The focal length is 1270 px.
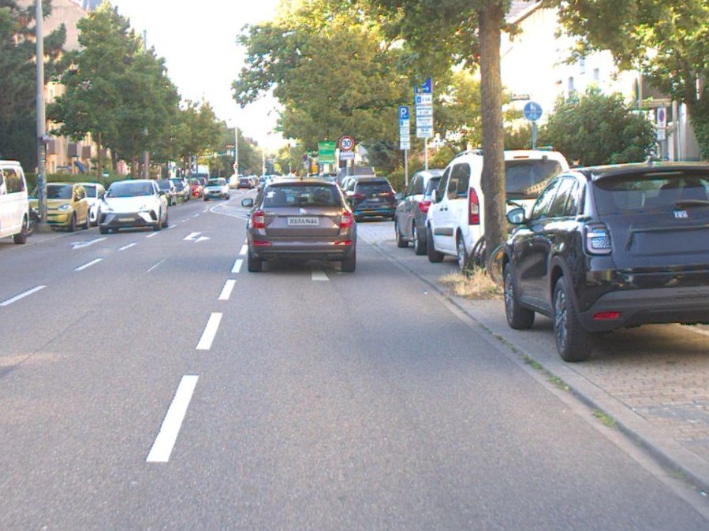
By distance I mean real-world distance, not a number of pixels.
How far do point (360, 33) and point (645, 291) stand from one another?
43730 mm

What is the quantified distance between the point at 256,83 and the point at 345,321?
161ft

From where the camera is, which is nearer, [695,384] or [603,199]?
[695,384]

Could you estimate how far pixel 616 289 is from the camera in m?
9.96

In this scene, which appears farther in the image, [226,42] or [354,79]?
[226,42]

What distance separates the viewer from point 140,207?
123ft

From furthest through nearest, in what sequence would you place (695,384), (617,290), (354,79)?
(354,79)
(617,290)
(695,384)

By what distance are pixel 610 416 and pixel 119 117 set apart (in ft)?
177

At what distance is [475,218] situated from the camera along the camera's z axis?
1889 centimetres

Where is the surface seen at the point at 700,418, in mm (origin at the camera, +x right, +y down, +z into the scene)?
(2135, 897, 8043)

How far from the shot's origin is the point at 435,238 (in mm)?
22044

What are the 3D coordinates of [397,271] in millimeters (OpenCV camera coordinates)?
(682, 81, 20172)

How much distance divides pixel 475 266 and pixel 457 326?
443 centimetres

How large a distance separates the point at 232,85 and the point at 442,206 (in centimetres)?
4361

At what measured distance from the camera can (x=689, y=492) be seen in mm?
6479

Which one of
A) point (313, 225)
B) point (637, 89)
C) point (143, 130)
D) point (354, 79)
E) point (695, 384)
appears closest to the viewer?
point (695, 384)

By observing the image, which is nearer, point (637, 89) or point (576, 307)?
point (576, 307)

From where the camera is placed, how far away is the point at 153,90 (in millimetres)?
60432

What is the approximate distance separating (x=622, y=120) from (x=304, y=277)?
85.6 ft

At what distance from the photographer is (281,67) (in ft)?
193

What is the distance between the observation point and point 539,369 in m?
10.3

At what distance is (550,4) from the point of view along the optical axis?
17.0 metres

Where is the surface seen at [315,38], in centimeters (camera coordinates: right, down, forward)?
(-166, -920, 5368)
